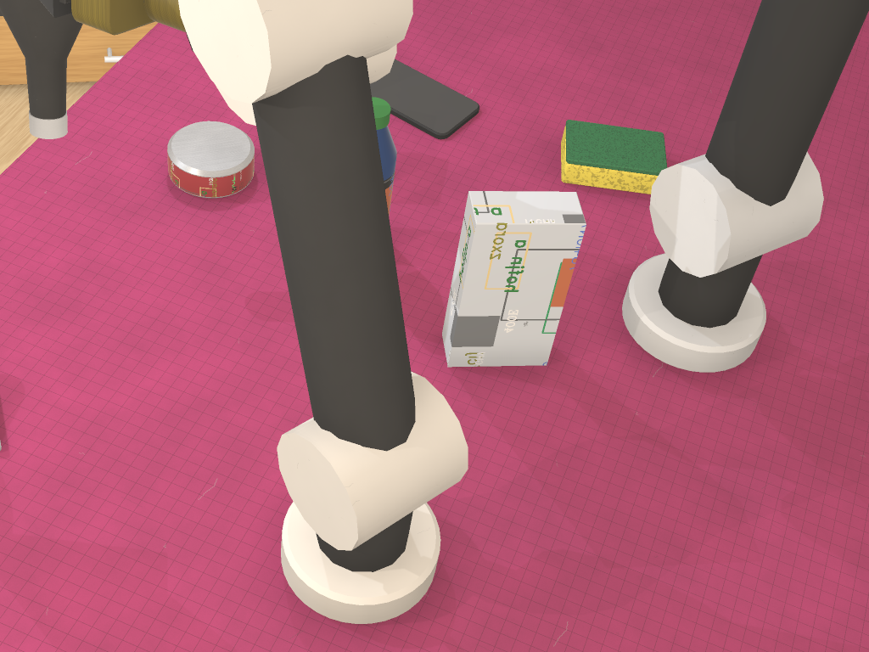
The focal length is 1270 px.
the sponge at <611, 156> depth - 1.33 meters.
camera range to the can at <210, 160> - 1.24 meters.
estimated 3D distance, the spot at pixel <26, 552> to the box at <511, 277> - 0.44 meters.
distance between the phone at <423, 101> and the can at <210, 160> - 0.27 meters.
